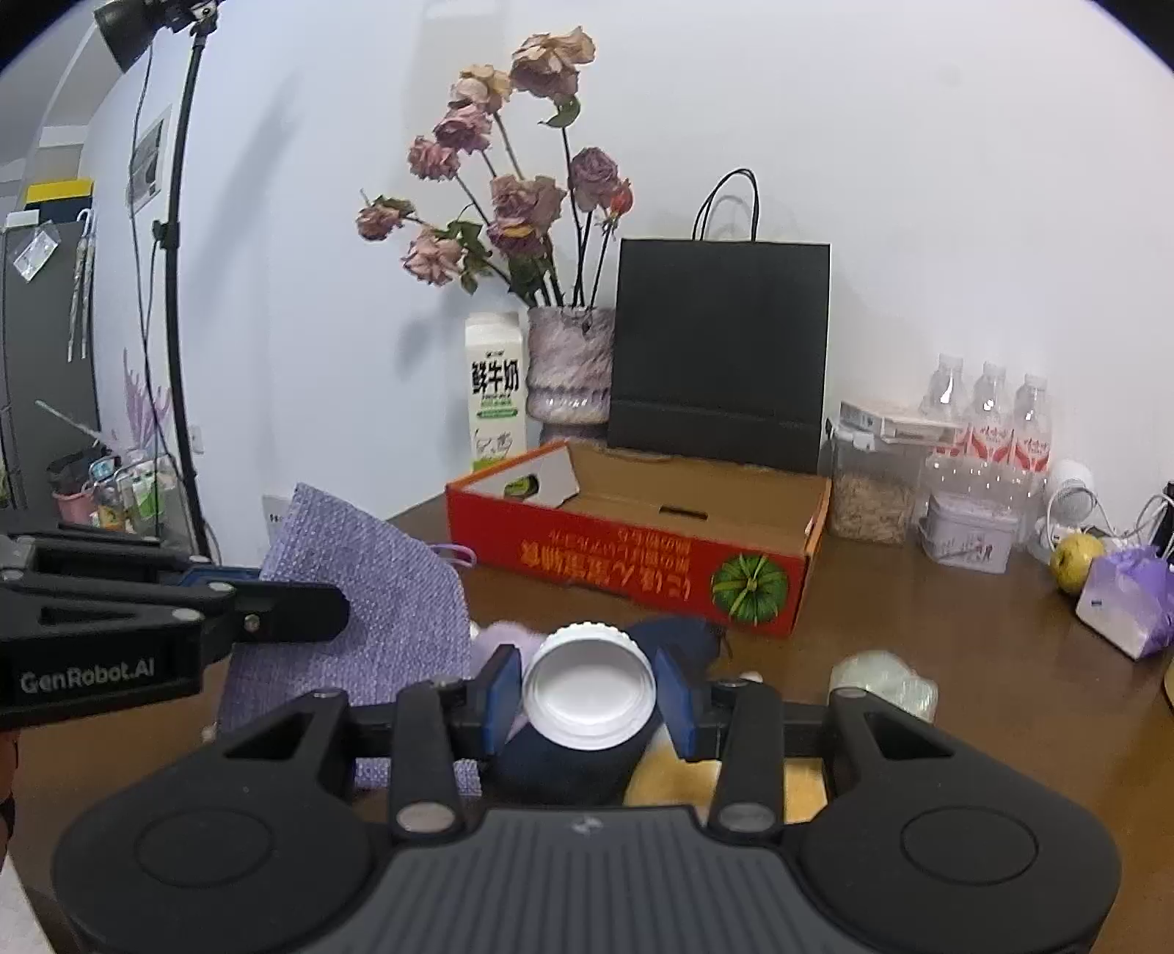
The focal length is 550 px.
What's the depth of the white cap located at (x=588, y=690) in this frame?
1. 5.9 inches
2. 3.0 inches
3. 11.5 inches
1. 5.9 inches
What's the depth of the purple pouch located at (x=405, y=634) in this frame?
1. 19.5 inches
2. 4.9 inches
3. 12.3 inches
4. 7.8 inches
4. 7.8 inches
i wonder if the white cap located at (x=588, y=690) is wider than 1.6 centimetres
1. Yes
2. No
1. Yes
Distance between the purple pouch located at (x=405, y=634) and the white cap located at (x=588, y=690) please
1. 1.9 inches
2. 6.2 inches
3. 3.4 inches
3. 3.4 inches
